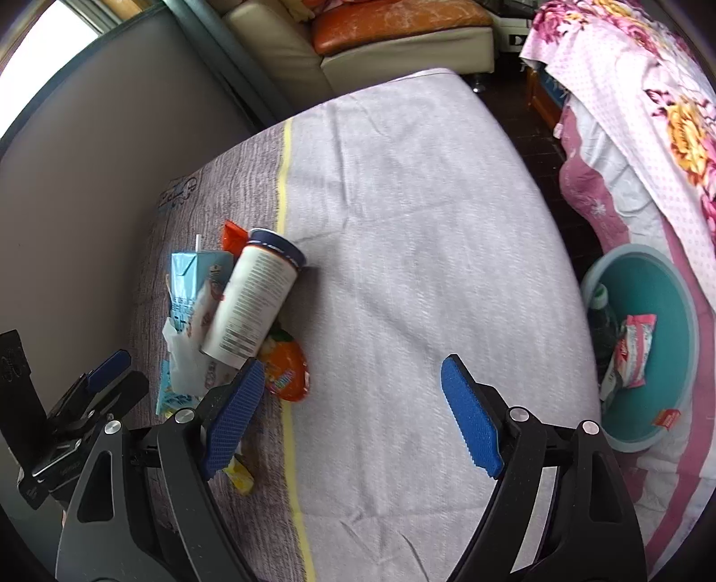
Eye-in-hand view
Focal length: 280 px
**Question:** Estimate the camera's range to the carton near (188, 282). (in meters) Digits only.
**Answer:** 0.193

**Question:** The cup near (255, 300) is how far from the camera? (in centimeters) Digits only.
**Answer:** 19.9

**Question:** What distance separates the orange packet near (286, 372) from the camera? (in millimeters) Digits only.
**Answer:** 214

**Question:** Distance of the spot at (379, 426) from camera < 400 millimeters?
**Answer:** yes

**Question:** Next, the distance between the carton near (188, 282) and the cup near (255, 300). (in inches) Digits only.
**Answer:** 2.4

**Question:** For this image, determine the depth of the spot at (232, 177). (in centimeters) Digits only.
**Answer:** 33.9

